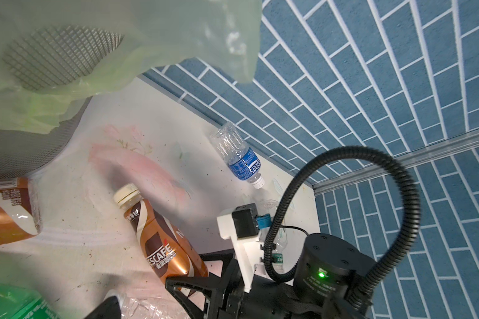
For the beige cap at column 128, row 190, the stationary target, which direction must the blue-labelled bottle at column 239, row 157 be moved horizontally in the image?
=> Left
quick depth q: does the blue-labelled bottle need to go farther from the cam or closer to the cam to get to the beige cap at column 128, row 190?
=> Closer
